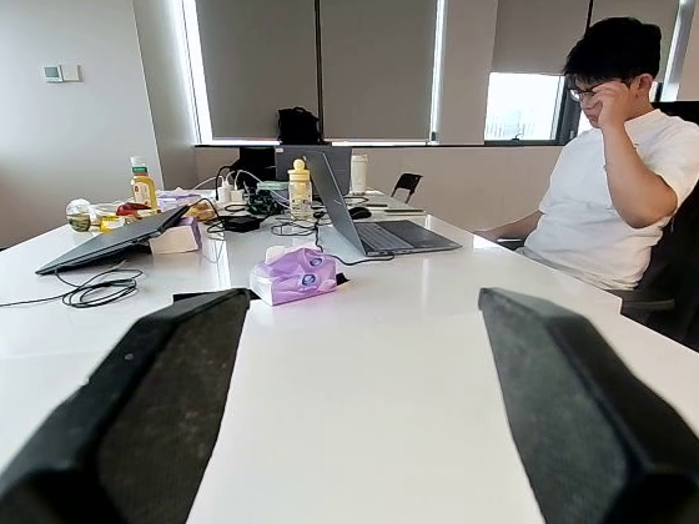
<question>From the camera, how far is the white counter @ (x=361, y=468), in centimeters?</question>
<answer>Estimated at 30.0 cm.</answer>
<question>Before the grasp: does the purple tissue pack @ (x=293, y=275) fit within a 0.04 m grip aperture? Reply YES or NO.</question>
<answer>NO</answer>
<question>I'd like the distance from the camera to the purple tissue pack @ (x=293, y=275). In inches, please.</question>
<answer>The purple tissue pack @ (x=293, y=275) sits about 23.7 in away.</answer>
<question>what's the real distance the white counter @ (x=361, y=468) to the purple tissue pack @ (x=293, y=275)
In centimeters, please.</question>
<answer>Roughly 35.9 cm.</answer>
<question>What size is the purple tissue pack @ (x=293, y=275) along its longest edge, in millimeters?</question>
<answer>146 mm or so.</answer>
